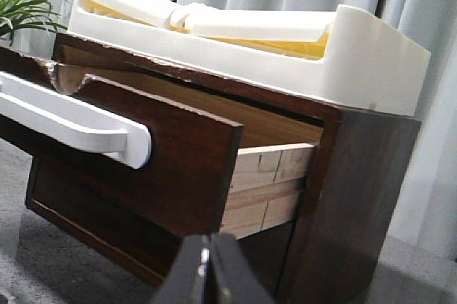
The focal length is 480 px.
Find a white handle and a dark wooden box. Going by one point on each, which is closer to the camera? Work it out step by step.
White handle: at (88, 129), depth ≈ 31.0 cm
Dark wooden box: at (316, 258), depth ≈ 38.9 cm
Comparison: 31.0 < 38.9
Answer: white handle
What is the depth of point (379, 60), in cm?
41.1
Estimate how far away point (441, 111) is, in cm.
76.3
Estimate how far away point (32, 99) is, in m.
0.379
